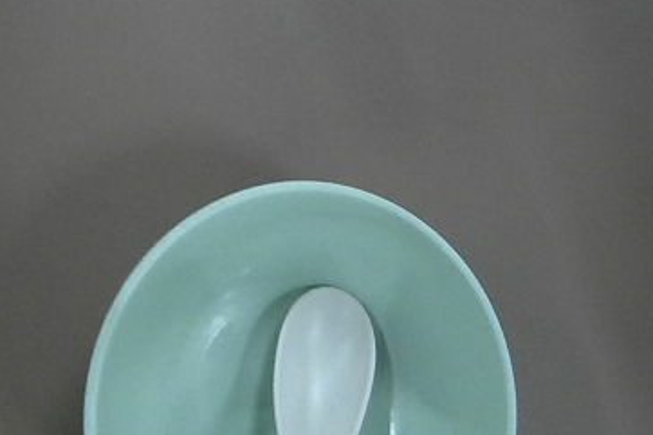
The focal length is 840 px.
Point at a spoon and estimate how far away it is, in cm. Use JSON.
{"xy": [327, 347], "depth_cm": 30.2}
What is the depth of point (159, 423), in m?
0.28
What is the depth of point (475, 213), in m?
0.34
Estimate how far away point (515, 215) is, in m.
0.34
